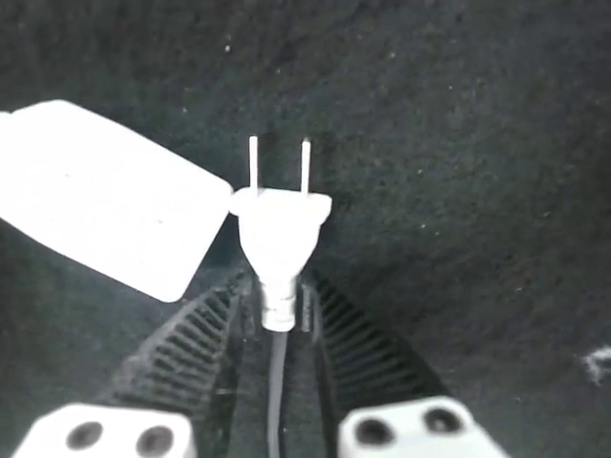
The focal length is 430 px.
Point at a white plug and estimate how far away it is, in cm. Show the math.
Position in the image: (281, 219)
Endpoints: (238, 220), (316, 243)
Size in the image = sqrt((316 - 238)^2 + (243 - 220)^2) = 81 px
Actual size ≈ 2.1 cm
Distance = focal length * actual size / size in the image = 430 * 2.1 / 81 = 11.1 cm
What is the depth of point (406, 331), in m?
0.131
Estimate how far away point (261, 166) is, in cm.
11.1
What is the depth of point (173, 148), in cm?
10.9
